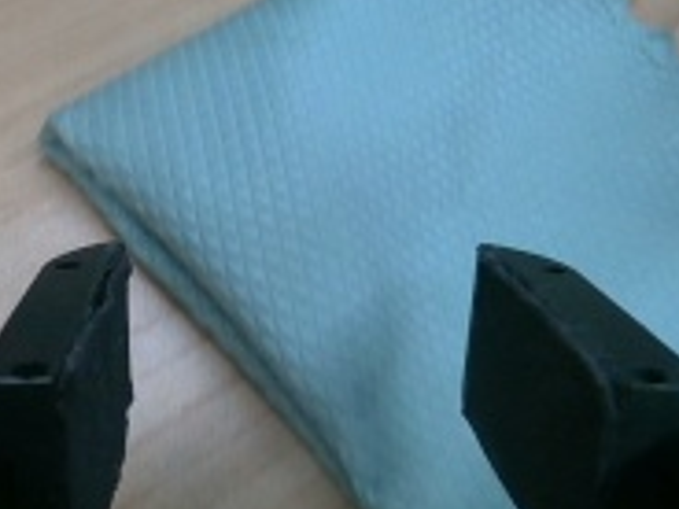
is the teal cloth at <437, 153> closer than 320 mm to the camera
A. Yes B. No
A
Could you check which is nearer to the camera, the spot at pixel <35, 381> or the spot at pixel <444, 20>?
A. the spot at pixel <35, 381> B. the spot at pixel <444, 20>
A
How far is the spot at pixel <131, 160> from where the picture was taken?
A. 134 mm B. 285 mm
A
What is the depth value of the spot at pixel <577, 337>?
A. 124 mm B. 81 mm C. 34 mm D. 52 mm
B
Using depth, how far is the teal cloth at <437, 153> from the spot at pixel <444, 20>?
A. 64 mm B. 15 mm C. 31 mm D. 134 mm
C
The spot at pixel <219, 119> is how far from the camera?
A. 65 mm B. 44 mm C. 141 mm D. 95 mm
C
